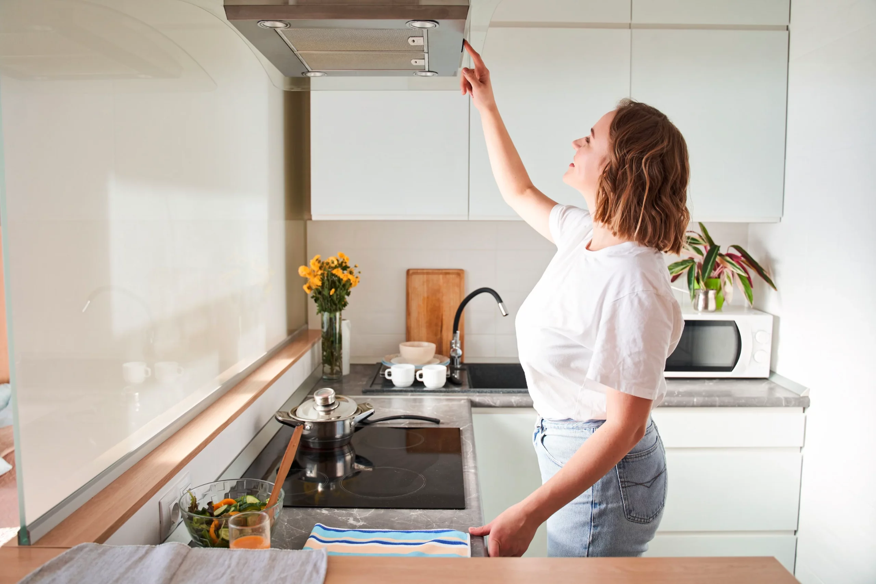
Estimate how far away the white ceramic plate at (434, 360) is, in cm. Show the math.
Endpoints: (381, 361), (449, 361)
Real size ≈ 27.6 cm
Size in the image = 449 - 381 = 68 px
Focal length ≈ 630 px
Depth = focal length × real size / size in the image = 630 × 27.6 / 68 = 255.7 cm
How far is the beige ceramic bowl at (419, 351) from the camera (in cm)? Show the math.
Endpoints: (399, 352), (435, 352)
Real size ≈ 13.9 cm
Size in the image = 435 - 399 = 36 px
Depth = focal length × real size / size in the image = 630 × 13.9 / 36 = 243.2 cm
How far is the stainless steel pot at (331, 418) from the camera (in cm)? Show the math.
Endpoints: (277, 420), (374, 409)
Real size ≈ 26.5 cm
Size in the image = √((374 - 277)² + (420 - 409)²) = 98 px
Depth = focal length × real size / size in the image = 630 × 26.5 / 98 = 170.4 cm
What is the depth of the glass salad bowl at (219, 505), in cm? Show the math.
Endpoints: (186, 526), (283, 492)
Real size ≈ 18.6 cm
Size in the image = √((283 - 186)² + (526 - 492)²) = 103 px
Depth = focal length × real size / size in the image = 630 × 18.6 / 103 = 113.8 cm
